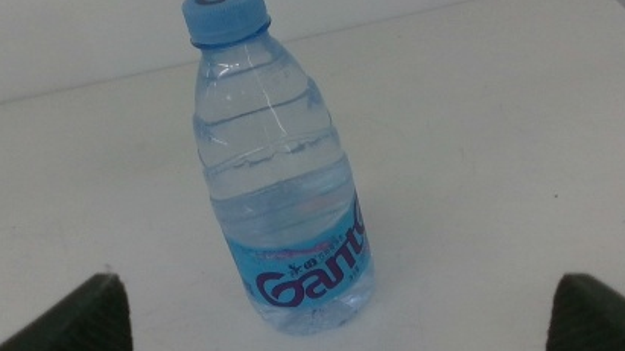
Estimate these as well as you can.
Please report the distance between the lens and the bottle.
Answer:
283 mm.
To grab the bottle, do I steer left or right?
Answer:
Left.
